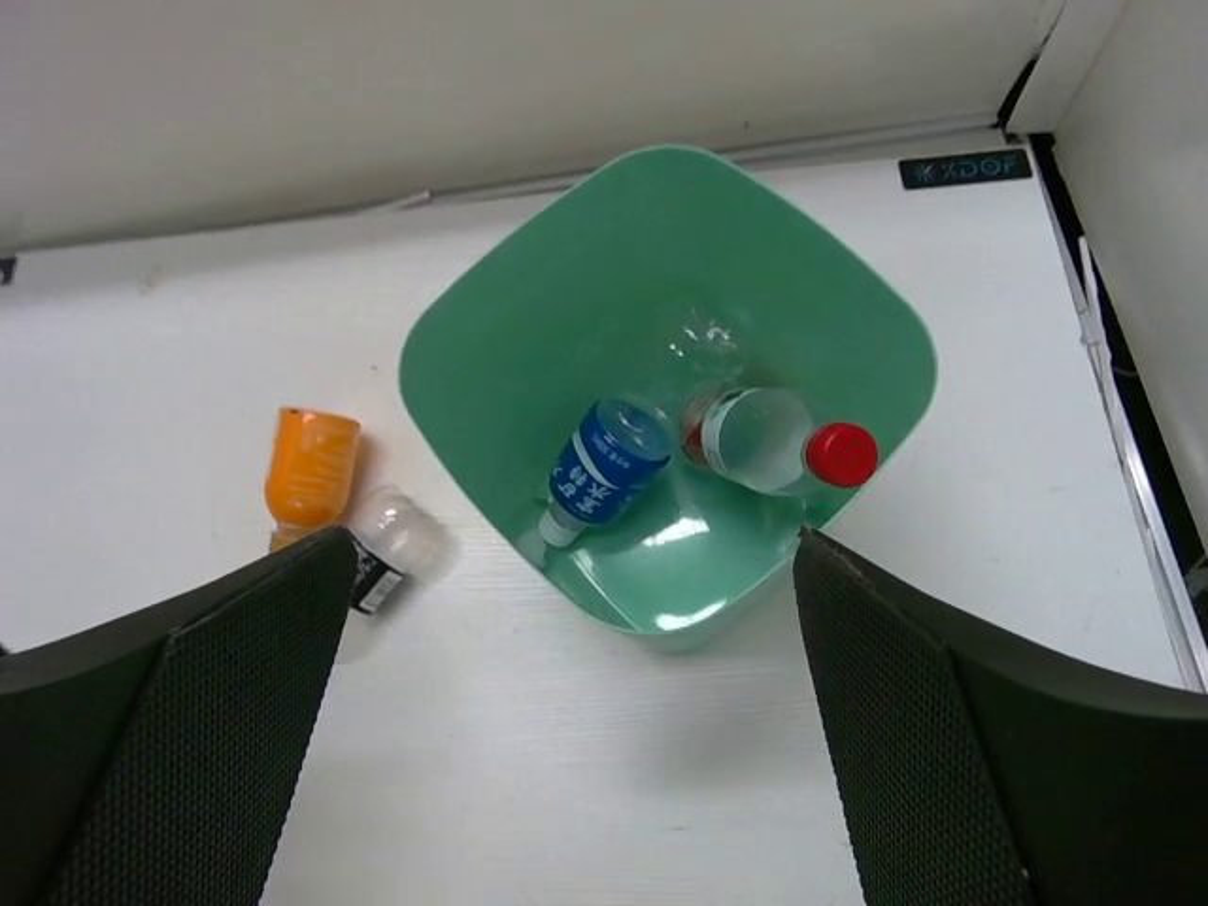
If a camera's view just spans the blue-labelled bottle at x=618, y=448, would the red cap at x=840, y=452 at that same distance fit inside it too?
yes
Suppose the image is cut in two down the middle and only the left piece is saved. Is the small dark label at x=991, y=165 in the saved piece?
no
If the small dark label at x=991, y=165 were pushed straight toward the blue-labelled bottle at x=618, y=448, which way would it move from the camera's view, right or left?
left
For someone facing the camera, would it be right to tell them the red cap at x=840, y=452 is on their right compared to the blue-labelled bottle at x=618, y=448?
no
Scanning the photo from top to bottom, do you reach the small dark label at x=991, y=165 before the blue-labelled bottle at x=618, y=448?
yes
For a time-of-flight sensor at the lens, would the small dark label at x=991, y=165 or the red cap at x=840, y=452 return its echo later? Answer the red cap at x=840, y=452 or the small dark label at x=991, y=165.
the small dark label
